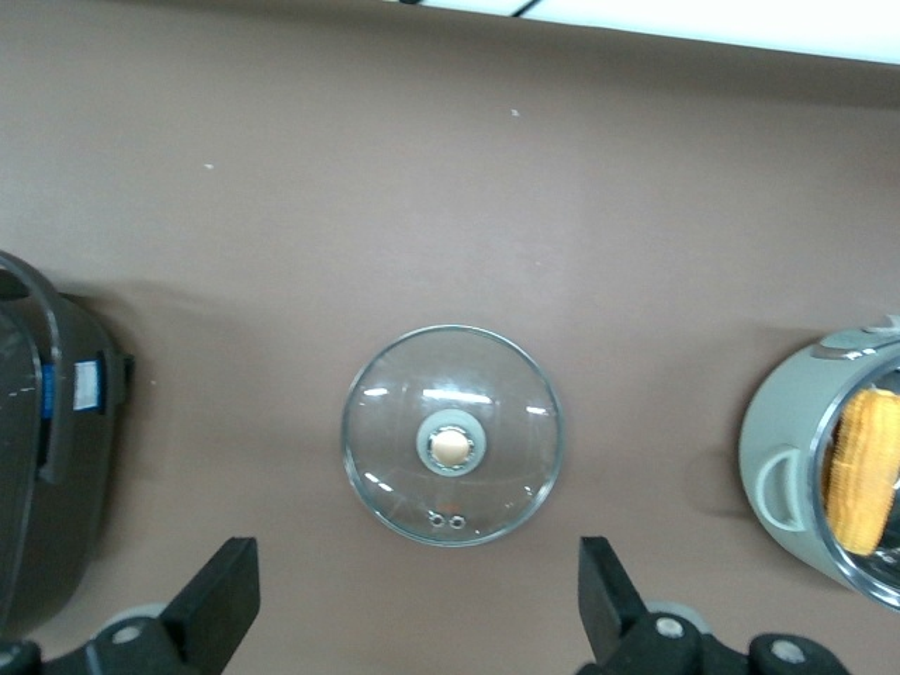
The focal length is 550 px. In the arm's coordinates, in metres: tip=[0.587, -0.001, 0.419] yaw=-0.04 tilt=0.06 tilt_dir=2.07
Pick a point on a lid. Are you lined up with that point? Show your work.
Lid: at (454, 418)
Going straight down, the gripper lands at: (457, 385)
Gap right in the image ≈ -0.003 m
Gap up in the image ≈ -0.034 m
Image right, in the arm's axes = (cos(yaw), sin(yaw)) = (cos(-0.04), sin(-0.04)) = (0.999, -0.040)
Image up, in the arm's axes = (-sin(yaw), cos(yaw)) = (0.040, 0.999)
Move = gap right × image right + gap up × image up = -0.003 × (0.999, -0.040) + (-0.034) × (0.040, 0.999) = (-0.004, -0.034) m
Target = tip + move = (0.587, -0.001) + (-0.004, -0.034) = (0.583, -0.035) m
Distance to move = √((-0.004)² + (-0.034)²) = 0.034 m
Lined up (within 0.02 m)? 0.034 ≥ 0.02, so no
